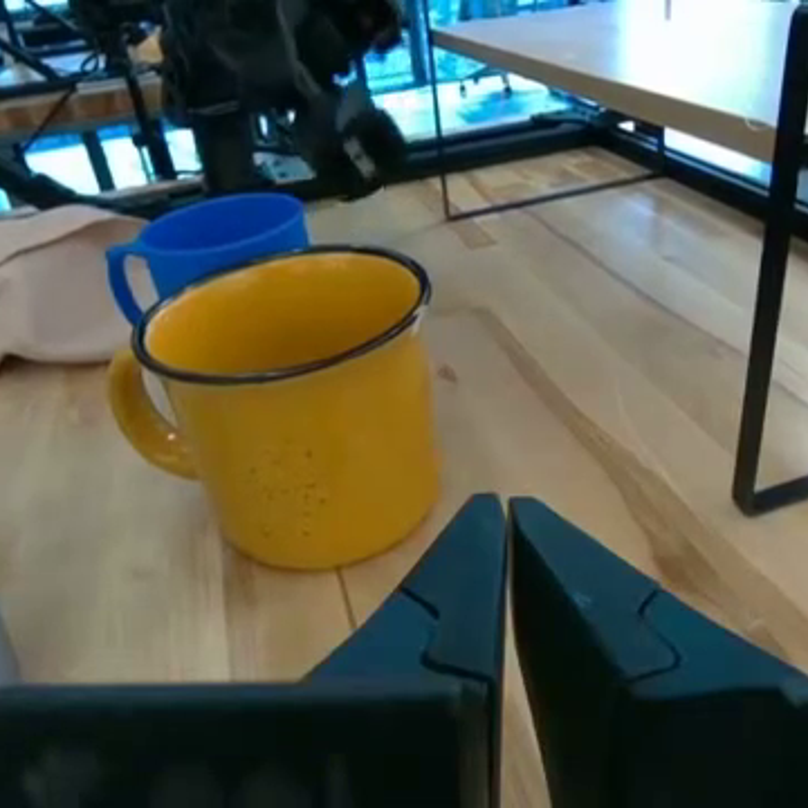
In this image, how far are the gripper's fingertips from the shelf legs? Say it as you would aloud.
One hundred seventy-nine millimetres.

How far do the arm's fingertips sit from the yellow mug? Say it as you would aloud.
One hundred forty-eight millimetres.

